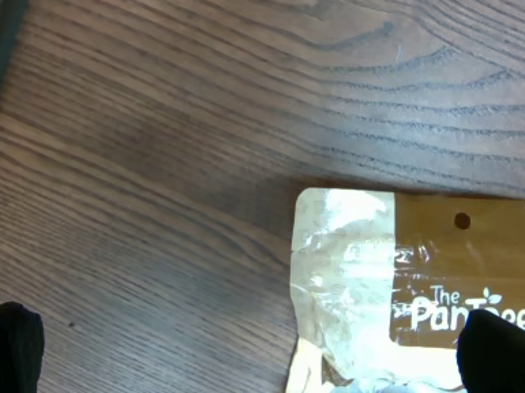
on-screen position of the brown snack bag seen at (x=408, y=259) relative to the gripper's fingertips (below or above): above
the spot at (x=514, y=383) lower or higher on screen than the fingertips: lower
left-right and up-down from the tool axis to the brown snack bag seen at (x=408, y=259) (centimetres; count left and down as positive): [-7.1, 4.4]
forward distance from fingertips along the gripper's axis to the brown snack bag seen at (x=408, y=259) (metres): 0.082
